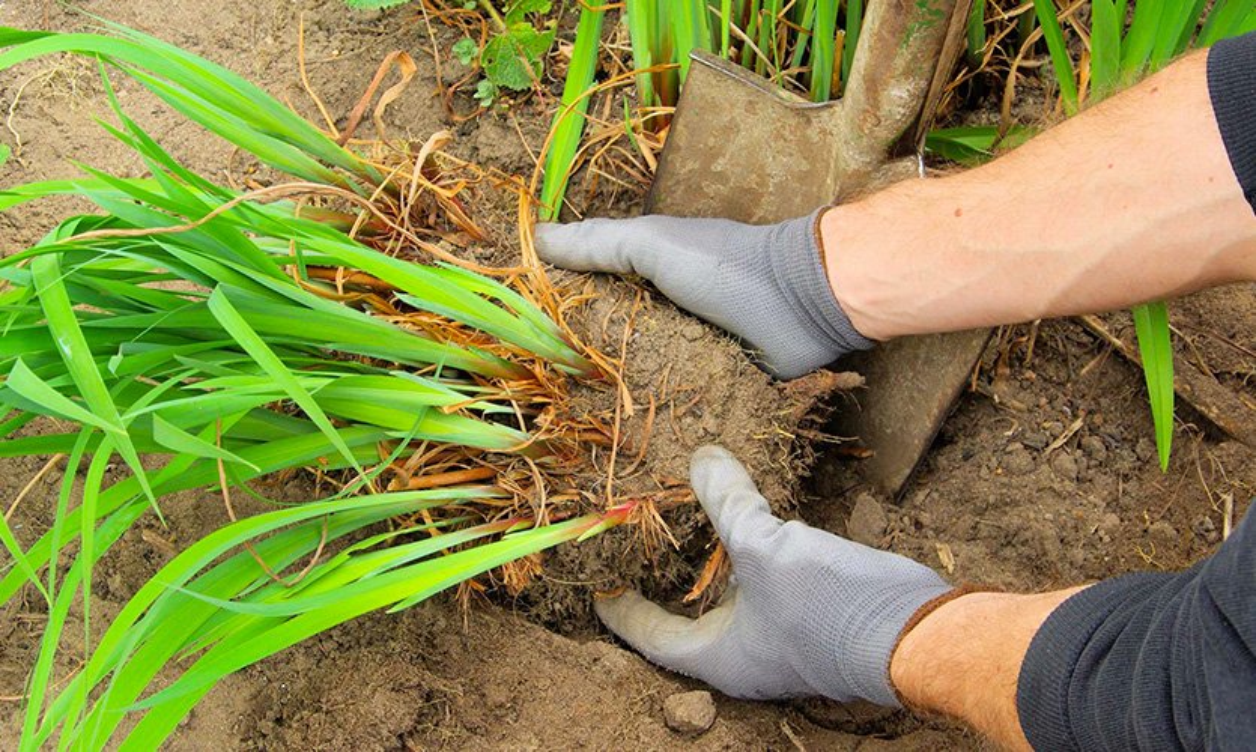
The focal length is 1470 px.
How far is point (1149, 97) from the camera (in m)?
0.708
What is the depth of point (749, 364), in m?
0.808
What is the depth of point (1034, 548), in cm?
82.0
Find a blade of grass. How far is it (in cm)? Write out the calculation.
Location: (1157, 372)
Edge pixels: (1149, 303), (1166, 470)
Size in pixels = √((1166 - 1149)² + (470 - 303)²) = 168 px
Real size ≈ 8.6 cm
Distance from the camera = focal length · real size / size in pixels = 1470 · 8.6 / 168 = 75.2 cm
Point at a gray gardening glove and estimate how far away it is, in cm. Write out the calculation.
Location: (781, 603)
Edge pixels: (594, 603), (949, 591)
Size in pixels = √((949 - 594)² + (603 - 591)²) = 355 px
Real size ≈ 18.4 cm
Distance from the camera = focal length · real size / size in pixels = 1470 · 18.4 / 355 = 76.2 cm
